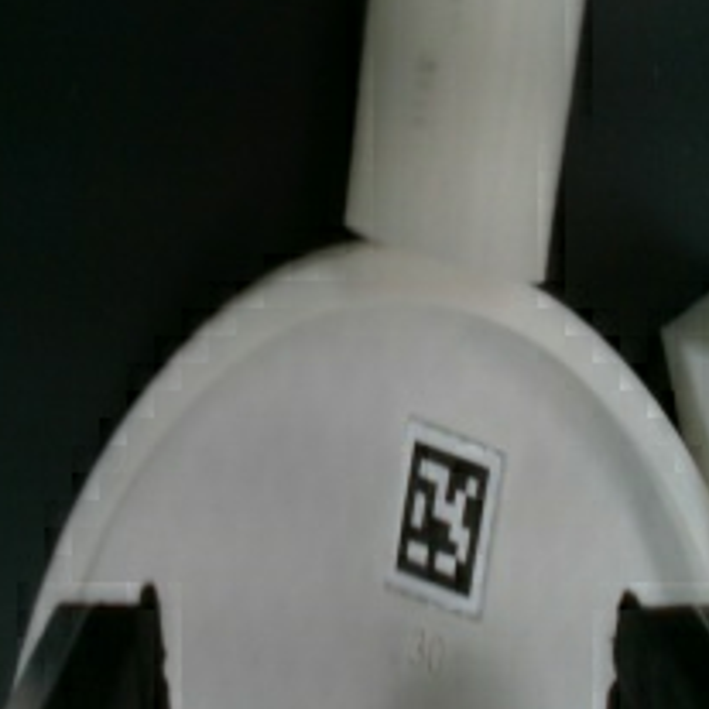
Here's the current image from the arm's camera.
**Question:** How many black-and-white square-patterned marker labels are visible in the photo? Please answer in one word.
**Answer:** One

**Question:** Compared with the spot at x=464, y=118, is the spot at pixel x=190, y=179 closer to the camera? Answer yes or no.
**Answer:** No

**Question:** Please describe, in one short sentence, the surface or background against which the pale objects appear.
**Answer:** The pale objects appear against a plain, very dark background.

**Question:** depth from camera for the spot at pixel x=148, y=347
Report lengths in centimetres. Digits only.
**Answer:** 13.6

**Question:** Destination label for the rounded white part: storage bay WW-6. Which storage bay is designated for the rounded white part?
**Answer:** Storage bay WW-6

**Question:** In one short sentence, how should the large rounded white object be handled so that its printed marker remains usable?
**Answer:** It should be gripped by its outer rim, without covering or scratching the marker.

